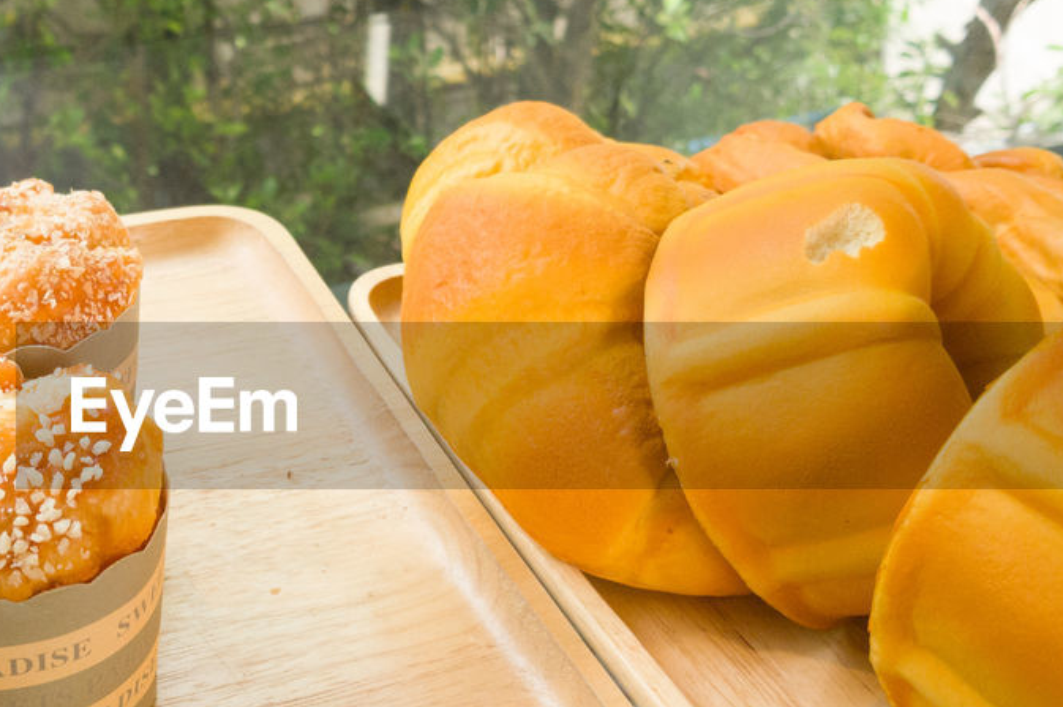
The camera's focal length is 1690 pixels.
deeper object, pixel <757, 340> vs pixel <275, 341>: pixel <275, 341>
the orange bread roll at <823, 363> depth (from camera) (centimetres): 33
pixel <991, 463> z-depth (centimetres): 30
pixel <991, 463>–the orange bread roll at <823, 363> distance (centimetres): 4
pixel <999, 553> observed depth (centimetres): 30
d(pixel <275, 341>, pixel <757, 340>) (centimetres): 19
